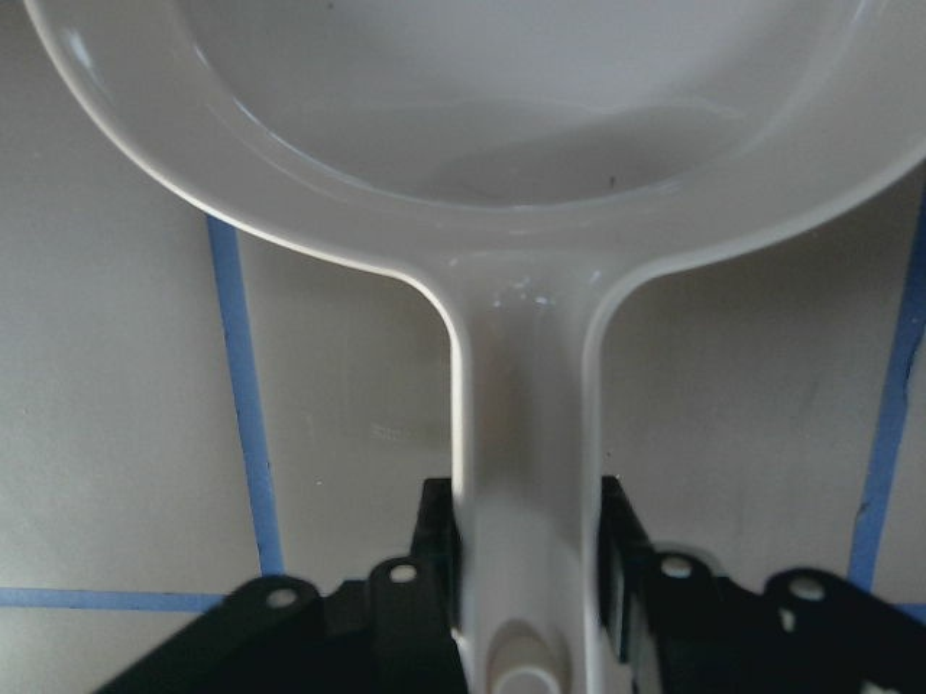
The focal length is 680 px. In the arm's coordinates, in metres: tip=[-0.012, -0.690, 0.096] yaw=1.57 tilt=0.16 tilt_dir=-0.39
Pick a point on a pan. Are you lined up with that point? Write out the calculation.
Pan: pixel (523, 117)
Going straight down, the gripper lands at: (523, 509)
Gap right in the image ≈ -0.002 m
Gap up in the image ≈ 0.086 m
Image right, in the arm's axes = (cos(yaw), sin(yaw)) = (cos(1.57), sin(1.57)) = (0.001, 1.000)
Image up, in the arm's axes = (-sin(yaw), cos(yaw)) = (-1.000, 0.001)
Move = gap right * image right + gap up * image up = -0.002 * (0.001, 1.000) + 0.086 * (-1.000, 0.001) = (-0.086, -0.002) m
Goal = tip + move = (-0.012, -0.690) + (-0.086, -0.002) = (-0.098, -0.692) m
Length of the move = sqrt((-0.086)^2 + (-0.002)^2) = 0.086 m
Lined up (within 0.02 m)? 0.086 >= 0.02, so no
